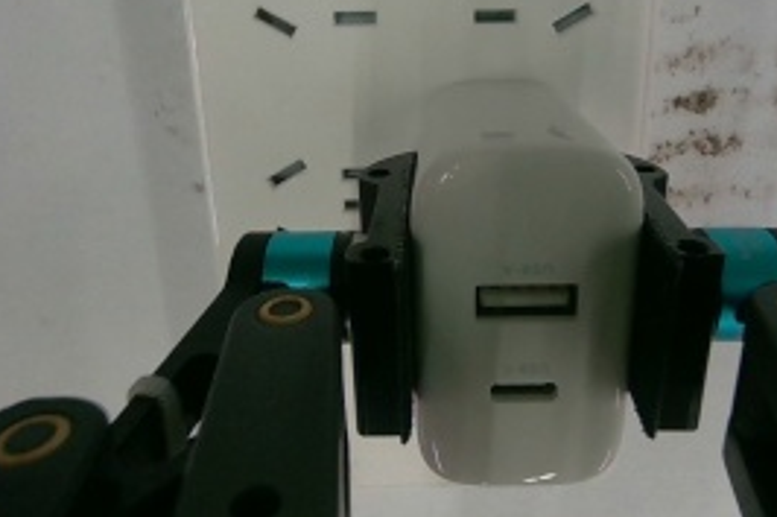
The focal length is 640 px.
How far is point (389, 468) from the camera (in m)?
0.151
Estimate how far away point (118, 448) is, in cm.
5.9
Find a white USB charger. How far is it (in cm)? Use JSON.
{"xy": [524, 331], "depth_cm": 8.4}
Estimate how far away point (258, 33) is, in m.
0.116
